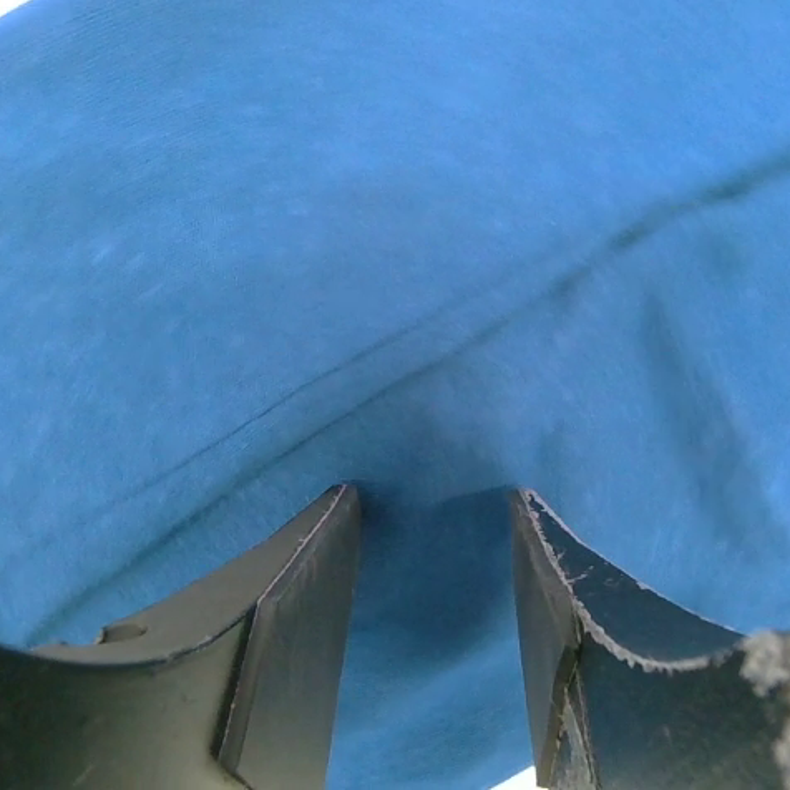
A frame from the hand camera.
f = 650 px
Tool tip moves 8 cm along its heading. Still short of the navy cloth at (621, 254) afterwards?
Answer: Nope
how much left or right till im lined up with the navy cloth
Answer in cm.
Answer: Right 4.3 cm
